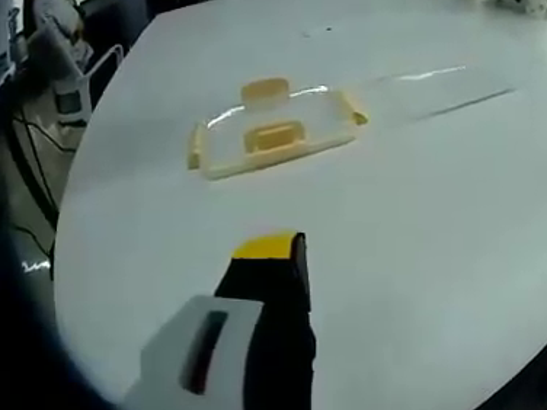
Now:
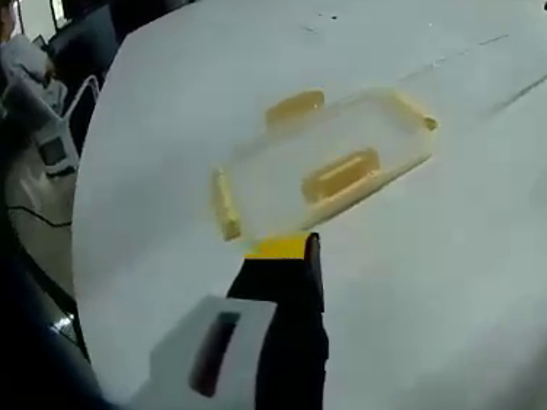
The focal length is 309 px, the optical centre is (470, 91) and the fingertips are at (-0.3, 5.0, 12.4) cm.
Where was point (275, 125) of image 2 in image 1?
[247, 99]
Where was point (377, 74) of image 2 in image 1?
[341, 77]
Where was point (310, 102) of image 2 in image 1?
[277, 87]
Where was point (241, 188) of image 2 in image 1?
[210, 136]
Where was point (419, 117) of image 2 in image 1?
[351, 111]
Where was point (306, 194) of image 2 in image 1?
[246, 144]
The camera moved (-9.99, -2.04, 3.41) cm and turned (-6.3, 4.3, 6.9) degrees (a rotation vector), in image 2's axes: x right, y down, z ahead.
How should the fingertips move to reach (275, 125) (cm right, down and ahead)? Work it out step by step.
Match in image 1: (247, 99)
Lens distortion: too large to triangulate
Estimated depth ≈ 23.3 cm
Right of the camera ≈ -17.3 cm
Down from the camera ≈ 3.0 cm
Offset = (right, down, depth) - fingertips = (-17.3, 3.0, 23.3) - (-0.3, 5.0, 12.4) = (-17.0, -2.0, 10.9) cm
Would closing now pinch that exact spot? no
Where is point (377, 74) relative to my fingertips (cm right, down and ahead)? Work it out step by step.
Match in image 1: (341, 77)
Lens distortion: too large to triangulate
Estimated depth ≈ 34.4 cm
Right of the camera ≈ -10.7 cm
Down from the camera ≈ -2.0 cm
Offset = (right, down, depth) - fingertips = (-10.7, -2.0, 34.4) - (-0.3, 5.0, 12.4) = (-10.4, -7.0, 22.0) cm
Would closing now pinch that exact spot? no
